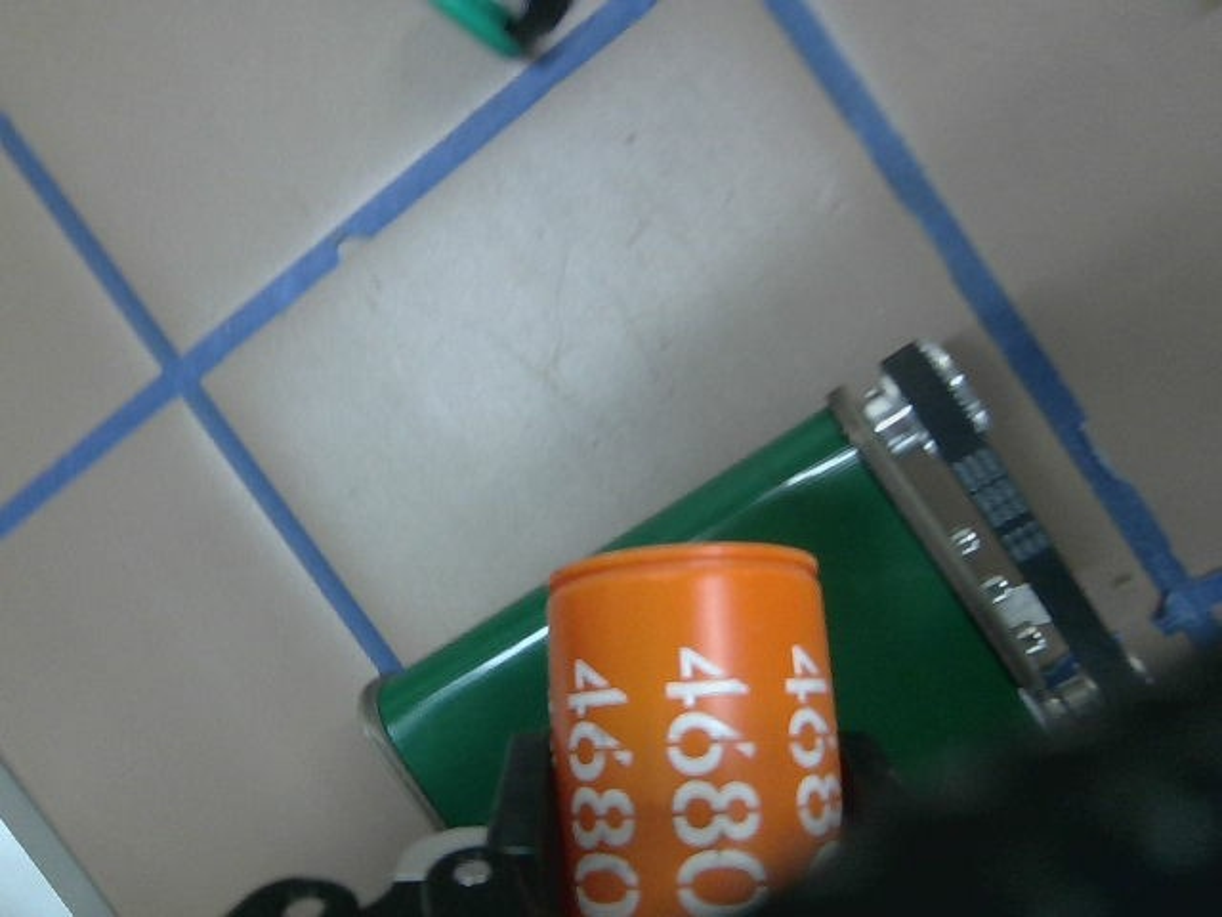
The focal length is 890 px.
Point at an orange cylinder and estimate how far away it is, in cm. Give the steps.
Position in the image: (690, 667)
Endpoints: (554, 743), (834, 716)
Apparent size = sqrt((834 - 554)^2 + (743 - 716)^2) = 281 px
Physical size: about 4.4 cm
Distance = focal length * physical size / apparent size = 890 * 4.4 / 281 = 13.9 cm
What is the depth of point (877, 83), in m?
0.25
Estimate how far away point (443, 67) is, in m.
0.28
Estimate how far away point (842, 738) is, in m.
0.15
